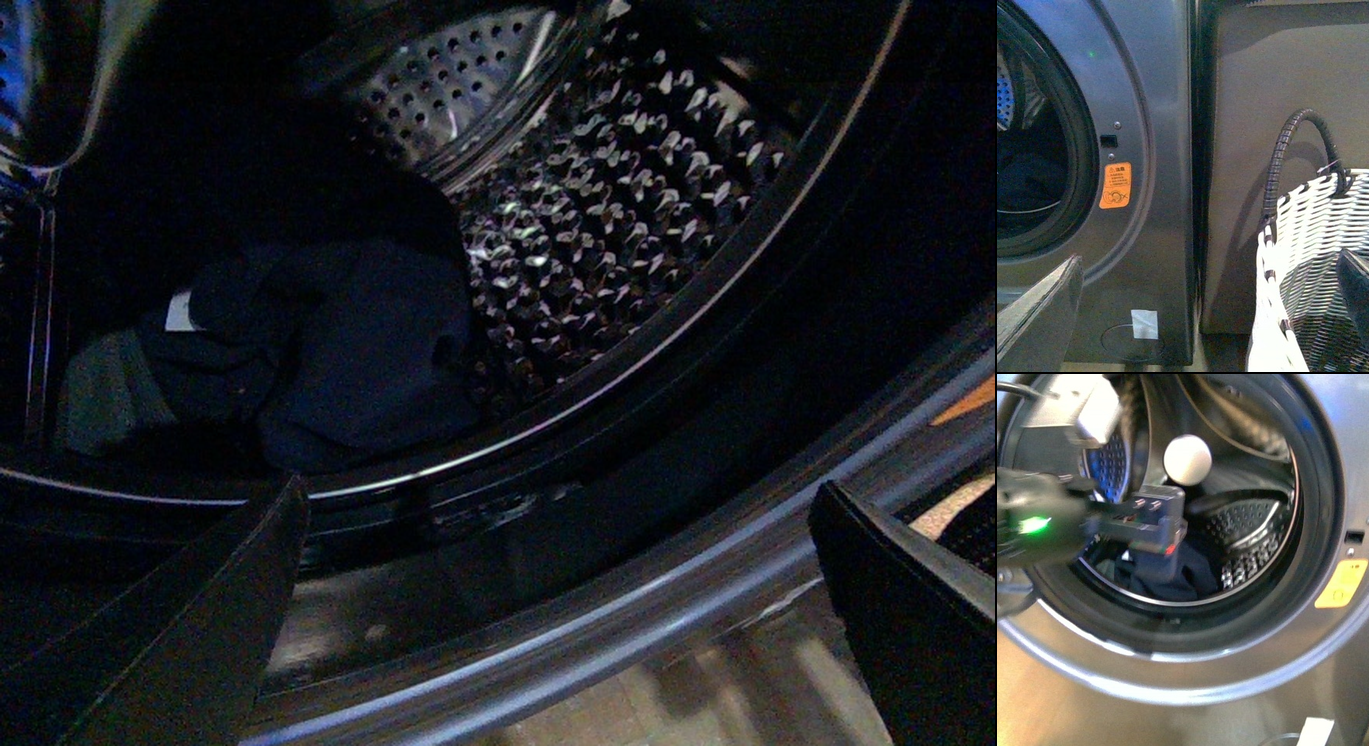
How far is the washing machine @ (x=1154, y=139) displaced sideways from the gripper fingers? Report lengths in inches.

Left by 1.3 in

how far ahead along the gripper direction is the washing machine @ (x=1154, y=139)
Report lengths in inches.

Approximately 9.0 in

